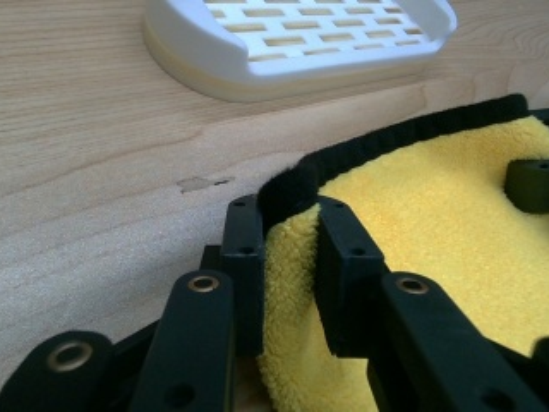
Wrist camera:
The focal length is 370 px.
| farther from camera (the point at (251, 363) vs the towel at pixel (441, 232)) | towel at pixel (441, 232) |
| shallower of the point at (548, 47) and the point at (144, 45) | point at (144, 45) |
| the point at (259, 45) or the point at (230, 242) farther away | point at (259, 45) |
| farther from lens, the point at (205, 55) or the point at (354, 390) | point at (205, 55) |
| point-to-point distance the towel at pixel (441, 232)–the point at (259, 45) (millimeters) | 99 |
| estimated 3D distance, the point at (354, 390) to the point at (205, 55) (millimeters) | 111 |
| the point at (548, 47) to the point at (230, 242) dist (millimeters) | 360 |
